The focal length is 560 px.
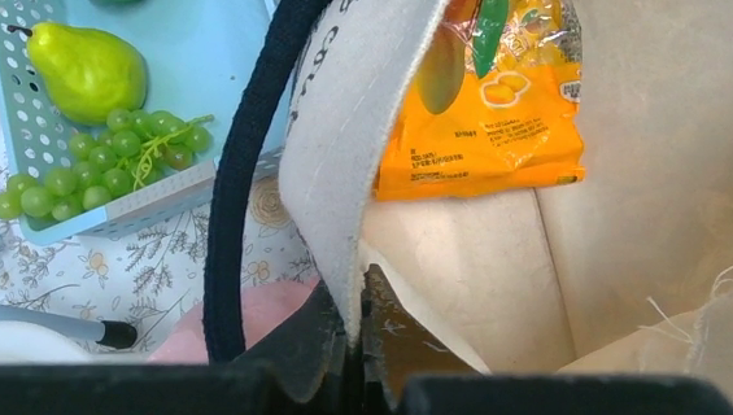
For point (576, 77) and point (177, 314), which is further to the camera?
point (177, 314)

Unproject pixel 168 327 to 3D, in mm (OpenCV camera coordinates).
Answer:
(-149, 90, 416)

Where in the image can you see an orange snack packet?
(487, 82)

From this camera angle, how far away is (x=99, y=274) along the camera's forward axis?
43.8cm

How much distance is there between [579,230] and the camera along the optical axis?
35.4 cm

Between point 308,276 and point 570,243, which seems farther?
point 308,276

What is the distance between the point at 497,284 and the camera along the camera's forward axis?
359mm

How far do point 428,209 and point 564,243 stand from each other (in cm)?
8.9

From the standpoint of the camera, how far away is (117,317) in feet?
1.405

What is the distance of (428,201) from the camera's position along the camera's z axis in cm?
36.6

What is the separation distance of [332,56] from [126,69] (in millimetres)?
342

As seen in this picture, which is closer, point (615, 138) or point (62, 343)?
point (62, 343)

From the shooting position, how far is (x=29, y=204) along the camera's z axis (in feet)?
1.092

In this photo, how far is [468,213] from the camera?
36.6 cm

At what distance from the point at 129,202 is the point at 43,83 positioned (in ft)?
0.502

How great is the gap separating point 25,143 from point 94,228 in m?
0.089

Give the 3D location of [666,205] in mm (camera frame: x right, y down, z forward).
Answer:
(177, -1, 328)

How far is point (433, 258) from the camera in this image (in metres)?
0.362
